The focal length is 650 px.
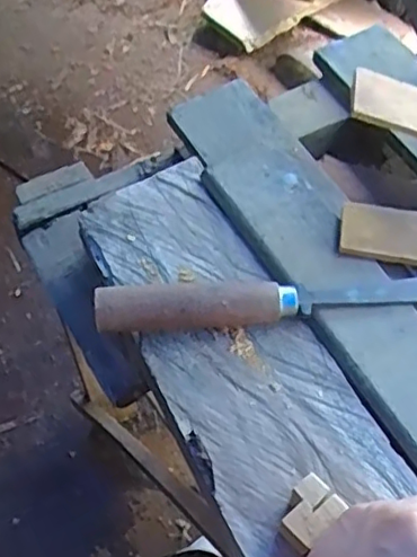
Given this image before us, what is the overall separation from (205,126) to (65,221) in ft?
0.490

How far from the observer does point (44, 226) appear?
0.595 metres

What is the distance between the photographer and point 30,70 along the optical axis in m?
1.636

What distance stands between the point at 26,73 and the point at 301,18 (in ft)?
2.208

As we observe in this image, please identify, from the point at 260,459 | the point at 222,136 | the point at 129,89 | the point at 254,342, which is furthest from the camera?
the point at 129,89

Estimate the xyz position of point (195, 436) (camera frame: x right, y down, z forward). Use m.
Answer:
(-0.008, 0.104, 0.422)

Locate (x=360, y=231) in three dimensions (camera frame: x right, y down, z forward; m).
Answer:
(0.113, -0.034, 0.489)

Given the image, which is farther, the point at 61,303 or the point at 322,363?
the point at 61,303

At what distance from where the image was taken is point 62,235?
1.927 feet

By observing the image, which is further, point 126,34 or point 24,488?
point 126,34

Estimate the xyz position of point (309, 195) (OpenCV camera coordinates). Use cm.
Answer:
(7.9, -6.4, 52.0)

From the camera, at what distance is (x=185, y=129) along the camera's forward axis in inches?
22.57

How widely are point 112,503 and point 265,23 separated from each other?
1.160 meters

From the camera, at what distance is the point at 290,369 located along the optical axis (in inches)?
17.64

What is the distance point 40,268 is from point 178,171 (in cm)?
15.0

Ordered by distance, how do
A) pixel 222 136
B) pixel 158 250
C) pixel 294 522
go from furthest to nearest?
pixel 222 136, pixel 158 250, pixel 294 522

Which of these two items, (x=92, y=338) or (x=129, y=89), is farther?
(x=129, y=89)

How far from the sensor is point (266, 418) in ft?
1.407

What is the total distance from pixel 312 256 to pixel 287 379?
0.097m

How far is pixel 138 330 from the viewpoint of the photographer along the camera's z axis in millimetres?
454

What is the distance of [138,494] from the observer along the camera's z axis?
1.046 m

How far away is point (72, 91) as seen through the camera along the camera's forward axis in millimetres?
1607

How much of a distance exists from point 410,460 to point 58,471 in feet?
2.638
